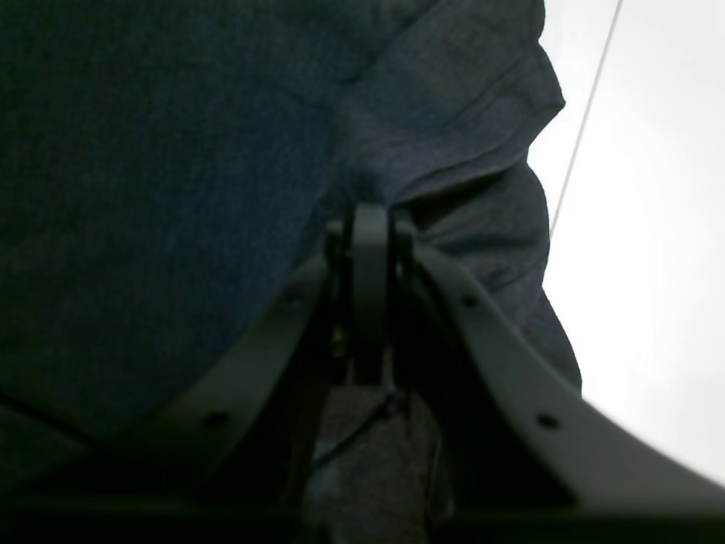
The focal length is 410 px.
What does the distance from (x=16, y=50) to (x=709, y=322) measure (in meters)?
0.38

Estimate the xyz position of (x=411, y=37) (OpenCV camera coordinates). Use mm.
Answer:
(19, -93, 163)

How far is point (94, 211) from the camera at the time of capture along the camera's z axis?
0.758 ft

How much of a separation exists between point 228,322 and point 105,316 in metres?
0.07

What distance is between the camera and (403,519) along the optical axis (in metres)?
0.19

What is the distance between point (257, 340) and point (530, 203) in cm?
12.4

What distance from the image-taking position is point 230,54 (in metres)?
0.21

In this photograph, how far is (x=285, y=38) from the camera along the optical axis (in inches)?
7.91

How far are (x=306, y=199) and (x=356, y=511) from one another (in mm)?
152

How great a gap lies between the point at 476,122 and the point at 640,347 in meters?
0.13

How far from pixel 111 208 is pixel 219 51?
101 mm

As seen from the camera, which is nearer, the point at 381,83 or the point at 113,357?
the point at 381,83

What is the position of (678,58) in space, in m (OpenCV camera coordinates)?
(0.137, -0.093, 0.172)

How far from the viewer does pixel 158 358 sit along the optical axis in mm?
231

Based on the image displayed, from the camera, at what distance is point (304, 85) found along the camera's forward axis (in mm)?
202

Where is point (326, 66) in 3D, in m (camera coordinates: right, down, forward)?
(-0.017, -0.096, 0.195)

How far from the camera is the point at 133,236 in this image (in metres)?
0.23

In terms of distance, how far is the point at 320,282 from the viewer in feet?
0.30

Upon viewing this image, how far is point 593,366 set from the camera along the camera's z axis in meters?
0.19

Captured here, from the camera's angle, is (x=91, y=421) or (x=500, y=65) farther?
(x=91, y=421)
